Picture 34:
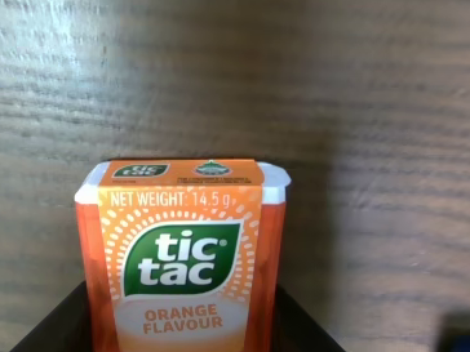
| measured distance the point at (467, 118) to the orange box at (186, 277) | 73 millimeters |
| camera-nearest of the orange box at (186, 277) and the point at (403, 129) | the orange box at (186, 277) |
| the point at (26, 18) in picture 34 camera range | 79 millimeters |
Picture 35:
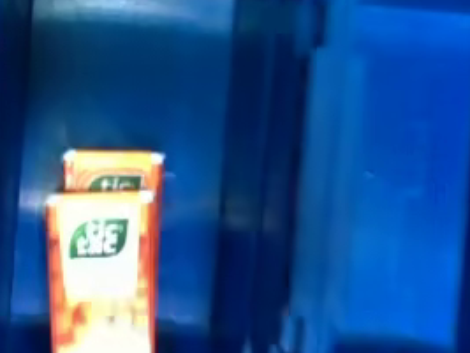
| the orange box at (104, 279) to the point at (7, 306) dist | 43 millimeters |
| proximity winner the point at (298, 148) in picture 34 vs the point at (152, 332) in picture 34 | the point at (152, 332) in picture 34 |
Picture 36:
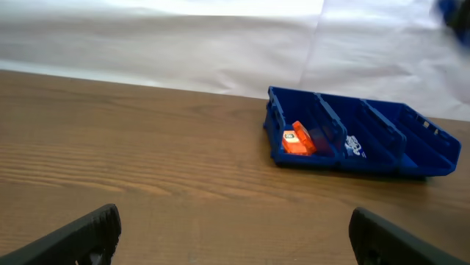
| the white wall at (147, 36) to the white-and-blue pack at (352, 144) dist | 485 millimeters |
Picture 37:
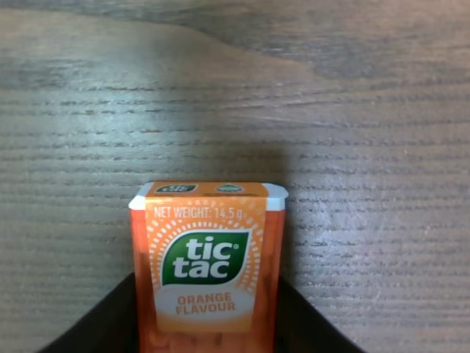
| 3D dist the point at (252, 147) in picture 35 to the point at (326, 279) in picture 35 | 56 millimeters |
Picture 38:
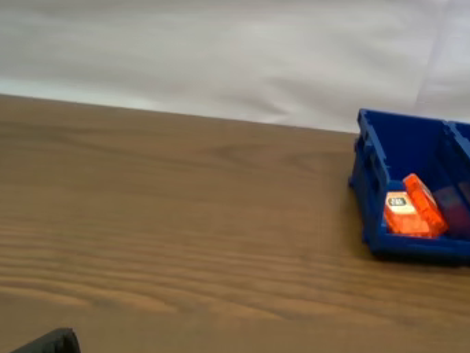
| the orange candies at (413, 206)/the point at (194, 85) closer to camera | the orange candies at (413, 206) |
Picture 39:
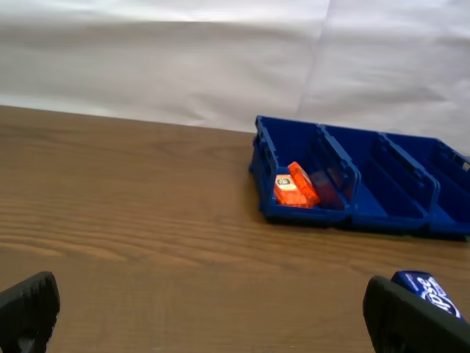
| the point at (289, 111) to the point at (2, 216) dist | 488 millimeters |
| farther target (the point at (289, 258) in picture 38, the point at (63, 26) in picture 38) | the point at (63, 26) in picture 38 |
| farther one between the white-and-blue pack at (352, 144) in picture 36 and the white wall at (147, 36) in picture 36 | the white wall |
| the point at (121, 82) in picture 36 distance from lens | 595 millimeters |
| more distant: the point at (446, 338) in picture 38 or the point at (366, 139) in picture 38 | the point at (366, 139) in picture 38 |
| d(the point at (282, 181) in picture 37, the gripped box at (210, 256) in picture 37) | 30 millimeters |
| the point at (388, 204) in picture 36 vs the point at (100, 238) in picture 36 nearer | the point at (100, 238) in picture 36 |
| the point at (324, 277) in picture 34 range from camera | 108 millimeters |
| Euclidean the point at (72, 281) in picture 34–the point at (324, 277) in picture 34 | 62 millimeters |
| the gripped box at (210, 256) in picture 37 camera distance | 76 millimeters |
